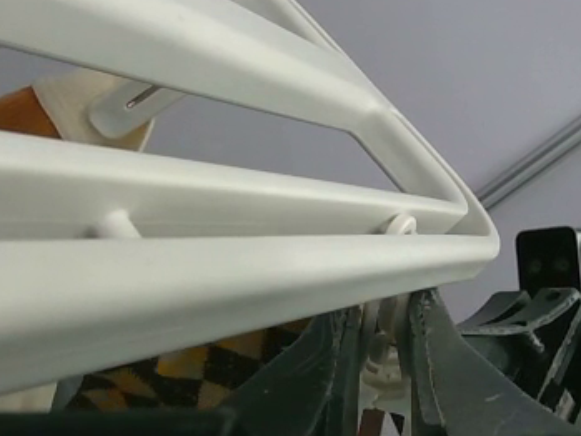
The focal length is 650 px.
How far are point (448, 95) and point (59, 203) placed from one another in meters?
0.829

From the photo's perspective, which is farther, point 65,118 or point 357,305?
point 65,118

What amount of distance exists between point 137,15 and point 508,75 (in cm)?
83.7

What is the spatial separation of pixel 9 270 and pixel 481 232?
116 millimetres

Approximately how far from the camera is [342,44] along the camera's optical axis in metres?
0.754

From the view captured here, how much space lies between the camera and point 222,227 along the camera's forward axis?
0.103 m

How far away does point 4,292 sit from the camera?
0.067 metres

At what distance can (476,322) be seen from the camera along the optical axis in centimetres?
30.7

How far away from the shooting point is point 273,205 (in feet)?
0.357

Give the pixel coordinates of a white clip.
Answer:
(375, 345)

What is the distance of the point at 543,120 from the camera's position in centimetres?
94.3

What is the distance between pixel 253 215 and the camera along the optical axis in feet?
0.350

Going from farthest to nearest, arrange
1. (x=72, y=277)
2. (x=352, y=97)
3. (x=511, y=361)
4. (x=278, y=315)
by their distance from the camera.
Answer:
(x=511, y=361) > (x=352, y=97) > (x=278, y=315) > (x=72, y=277)

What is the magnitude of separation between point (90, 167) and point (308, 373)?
0.132ft

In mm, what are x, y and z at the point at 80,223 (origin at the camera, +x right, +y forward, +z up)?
(-26, 86, -1)

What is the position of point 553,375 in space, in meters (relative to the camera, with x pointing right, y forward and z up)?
(0.120, 0.284, -0.072)

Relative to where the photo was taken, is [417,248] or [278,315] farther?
[417,248]

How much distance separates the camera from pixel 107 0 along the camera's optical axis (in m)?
0.095
